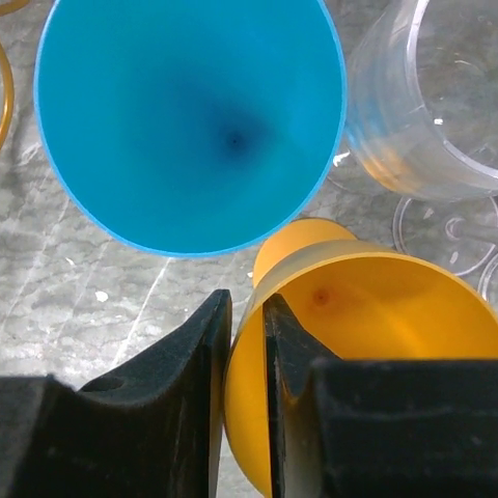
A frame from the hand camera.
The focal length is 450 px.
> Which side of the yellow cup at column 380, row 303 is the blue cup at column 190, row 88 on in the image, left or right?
Left
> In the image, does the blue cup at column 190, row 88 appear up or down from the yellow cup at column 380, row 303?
Up
